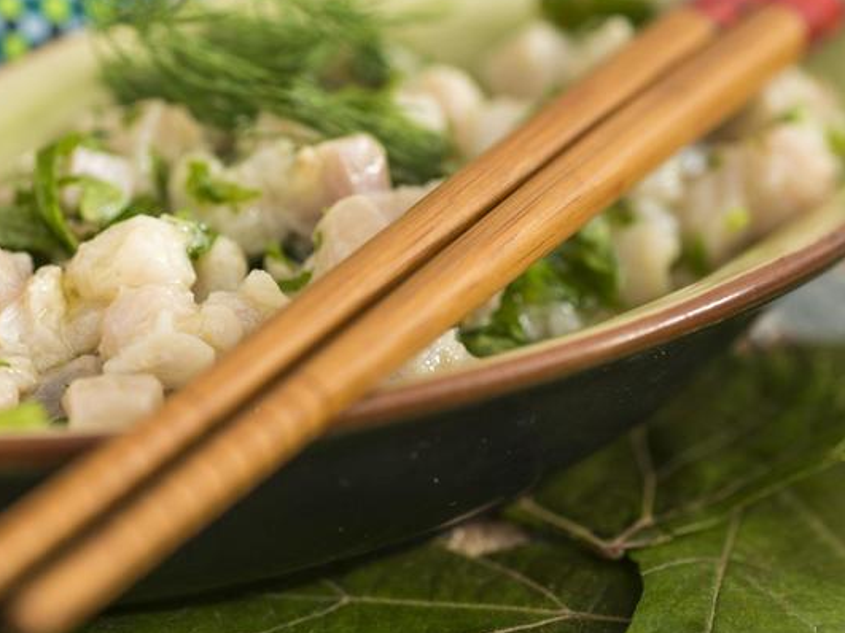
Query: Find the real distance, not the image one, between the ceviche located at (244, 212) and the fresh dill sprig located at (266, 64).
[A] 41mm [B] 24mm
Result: A
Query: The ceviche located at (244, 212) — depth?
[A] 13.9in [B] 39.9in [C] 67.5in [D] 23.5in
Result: A
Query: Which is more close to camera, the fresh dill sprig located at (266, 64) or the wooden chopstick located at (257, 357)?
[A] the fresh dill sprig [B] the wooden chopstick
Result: B
